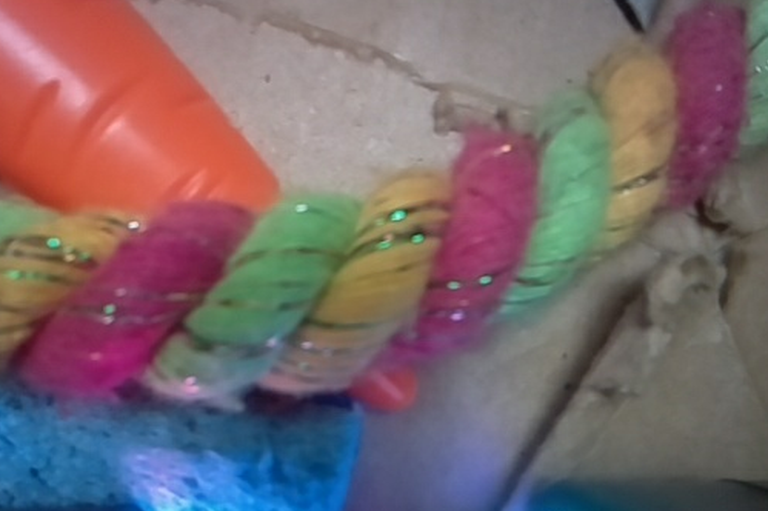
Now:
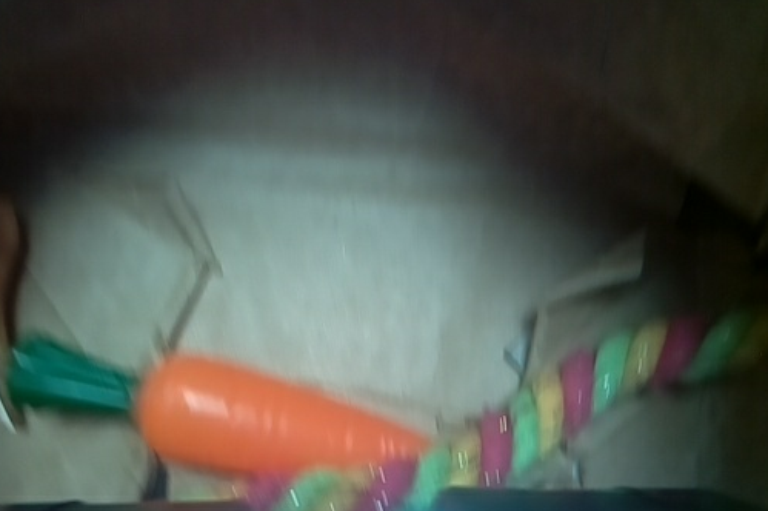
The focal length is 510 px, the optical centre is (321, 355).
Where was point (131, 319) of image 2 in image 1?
out of view
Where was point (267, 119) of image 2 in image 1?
out of view
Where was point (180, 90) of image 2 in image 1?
out of view
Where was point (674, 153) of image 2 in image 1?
out of view
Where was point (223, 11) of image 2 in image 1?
out of view
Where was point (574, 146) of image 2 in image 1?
out of view
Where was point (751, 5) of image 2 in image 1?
out of view
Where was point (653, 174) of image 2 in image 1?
out of view
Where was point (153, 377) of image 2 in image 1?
out of view
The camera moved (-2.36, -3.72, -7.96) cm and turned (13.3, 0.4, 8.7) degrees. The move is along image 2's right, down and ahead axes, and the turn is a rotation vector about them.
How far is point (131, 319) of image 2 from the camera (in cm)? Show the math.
In image 1: out of view, so can't triangulate
Estimated depth ~ 15.4 cm
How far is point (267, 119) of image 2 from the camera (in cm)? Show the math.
In image 1: out of view, so can't triangulate
Estimated depth ~ 16.0 cm
